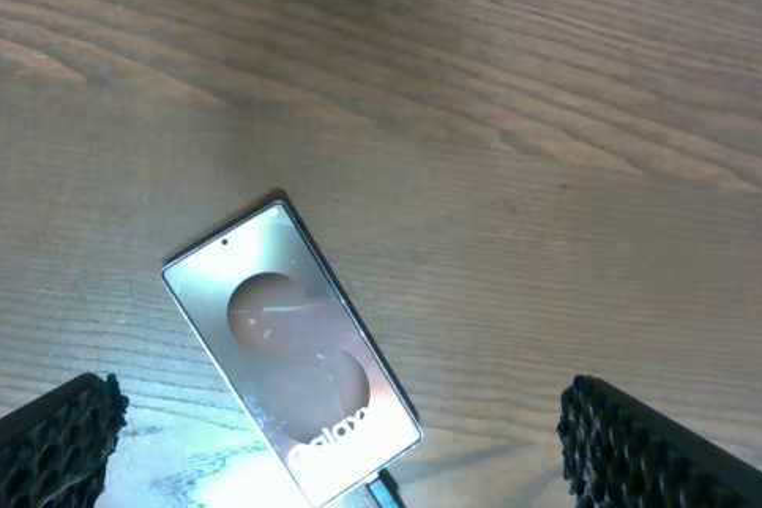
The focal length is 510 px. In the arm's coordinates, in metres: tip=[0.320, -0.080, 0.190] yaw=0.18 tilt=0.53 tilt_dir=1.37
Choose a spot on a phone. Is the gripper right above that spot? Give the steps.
Phone: at (253, 286)
Where the gripper would land: (268, 296)
Offset right in the picture ≈ -0.008 m
Offset up in the picture ≈ 0.007 m
Picture right, in the arm's axes = (cos(yaw), sin(yaw)) = (cos(0.18), sin(0.18)) = (0.984, 0.179)
Picture up, in the arm's axes = (-sin(yaw), cos(yaw)) = (-0.179, 0.984)
Move = offset right × picture right + offset up × picture up = -0.008 × (0.984, 0.179) + 0.007 × (-0.179, 0.984) = (-0.009, 0.005) m
Goal = tip + move = (0.320, -0.080) + (-0.009, 0.005) = (0.311, -0.075) m
Distance to move = √((-0.009)² + 0.005²) = 0.010 m
Lined up (within 0.02 m)? 0.010 < 0.02, so yes
